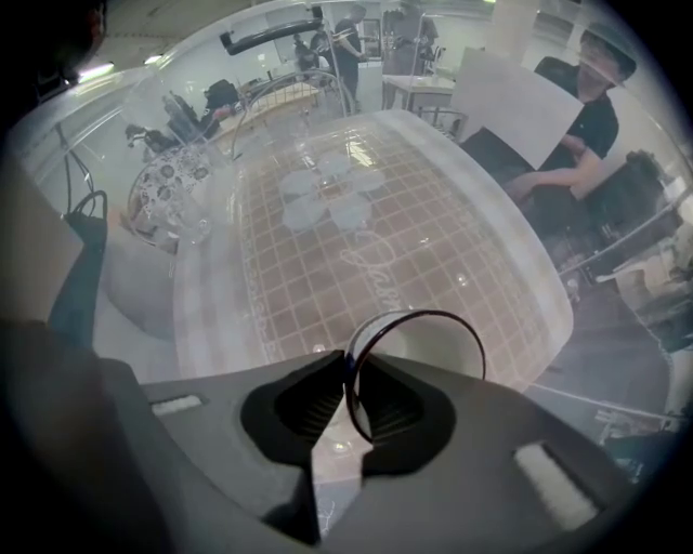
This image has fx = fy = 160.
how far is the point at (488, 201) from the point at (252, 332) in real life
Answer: Somewhere around 16.6 inches.
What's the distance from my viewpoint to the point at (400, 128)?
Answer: 11.9 inches, roughly.
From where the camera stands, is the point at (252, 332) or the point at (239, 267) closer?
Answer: The point at (252, 332) is closer.
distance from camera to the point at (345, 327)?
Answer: Estimated at 7.2 inches.
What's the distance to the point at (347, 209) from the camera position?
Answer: Roughly 9.2 inches from the viewpoint.
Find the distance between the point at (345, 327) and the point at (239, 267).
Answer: I'd say 7.1 inches.
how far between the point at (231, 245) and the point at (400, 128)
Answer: Roughly 17.1 inches.
